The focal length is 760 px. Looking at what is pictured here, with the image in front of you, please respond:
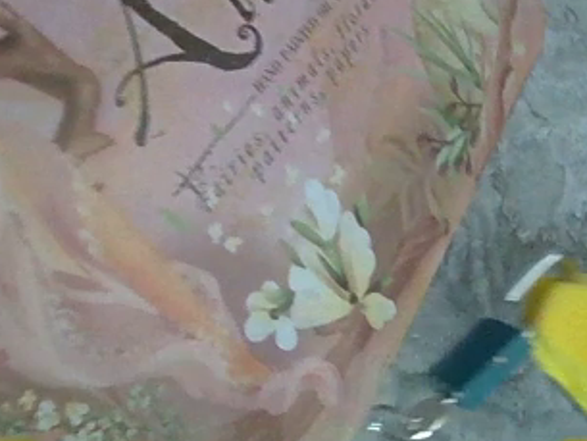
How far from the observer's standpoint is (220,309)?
0.428 ft

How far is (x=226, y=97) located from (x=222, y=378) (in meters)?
0.05

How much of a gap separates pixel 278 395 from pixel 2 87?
2.73 inches

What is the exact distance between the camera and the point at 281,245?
0.14 m

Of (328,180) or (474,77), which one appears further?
(474,77)

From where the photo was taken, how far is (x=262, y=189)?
0.462 ft

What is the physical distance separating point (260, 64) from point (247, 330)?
0.05m

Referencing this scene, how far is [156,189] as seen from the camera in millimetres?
126

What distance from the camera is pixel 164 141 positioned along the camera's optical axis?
0.421ft

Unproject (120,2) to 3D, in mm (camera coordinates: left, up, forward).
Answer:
(29, 37, 125)

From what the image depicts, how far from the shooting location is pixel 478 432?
0.998ft

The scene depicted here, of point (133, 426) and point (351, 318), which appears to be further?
point (351, 318)

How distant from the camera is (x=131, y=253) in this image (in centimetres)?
12.1

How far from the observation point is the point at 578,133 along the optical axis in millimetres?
401

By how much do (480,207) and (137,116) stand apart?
233 mm

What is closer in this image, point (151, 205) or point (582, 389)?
point (151, 205)

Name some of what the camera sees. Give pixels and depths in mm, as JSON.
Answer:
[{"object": "pink box", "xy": [41, 120], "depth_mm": 114}]

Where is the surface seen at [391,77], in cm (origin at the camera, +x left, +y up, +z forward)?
(-2.2, 3.2, 16.9)
